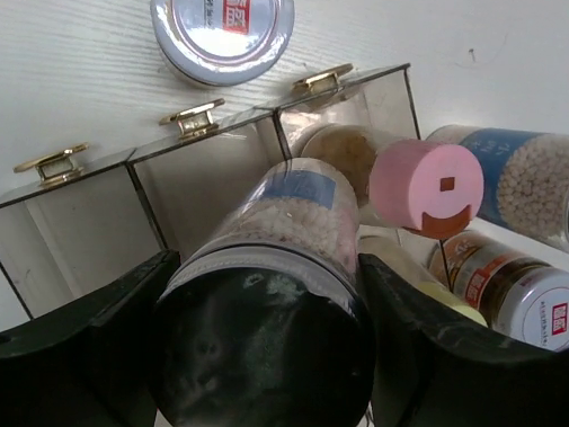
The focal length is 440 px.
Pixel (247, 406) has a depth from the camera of 10.0 cm.
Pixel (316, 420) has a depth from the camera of 10.0 cm.
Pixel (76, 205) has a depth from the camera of 27.9 cm.
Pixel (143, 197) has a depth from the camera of 28.7 cm.
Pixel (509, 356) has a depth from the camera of 6.4 cm.
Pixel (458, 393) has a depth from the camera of 6.3 cm.
